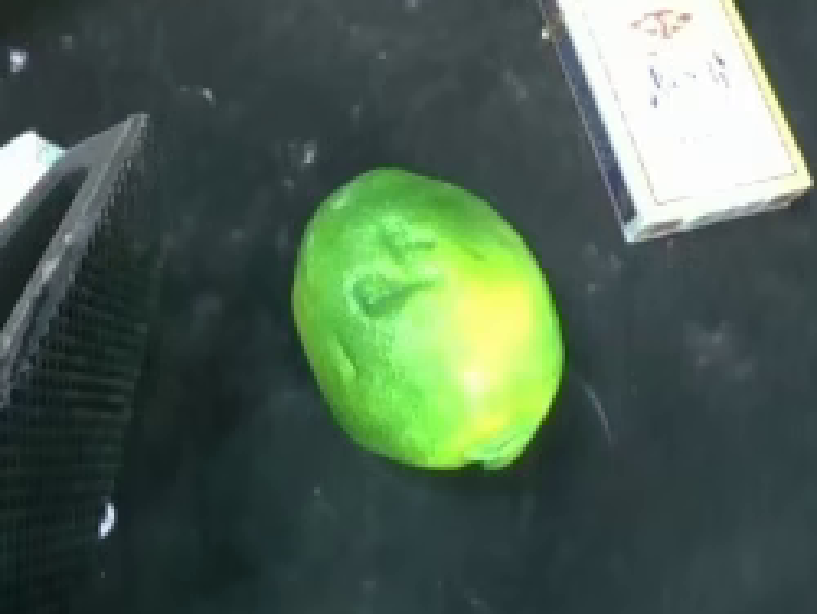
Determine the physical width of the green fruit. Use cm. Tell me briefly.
It's about 6.6 centimeters across.
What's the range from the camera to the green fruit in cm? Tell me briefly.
That's 24.9 centimeters.
